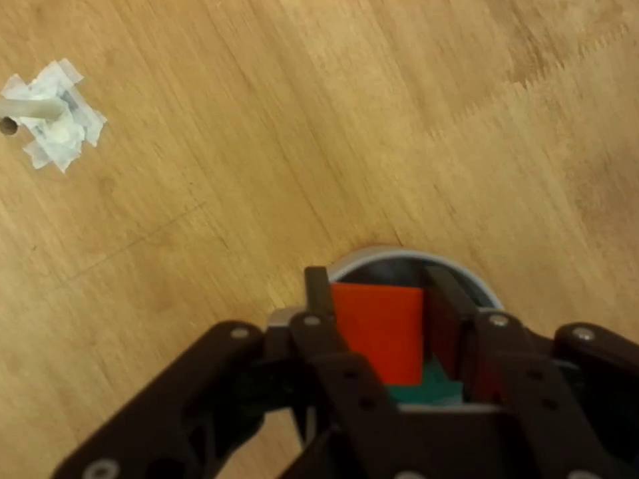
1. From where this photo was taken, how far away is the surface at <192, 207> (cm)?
24.1
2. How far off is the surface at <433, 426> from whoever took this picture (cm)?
9.3
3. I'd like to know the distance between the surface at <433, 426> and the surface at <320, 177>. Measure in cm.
16.4
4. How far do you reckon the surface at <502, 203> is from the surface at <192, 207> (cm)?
15.4
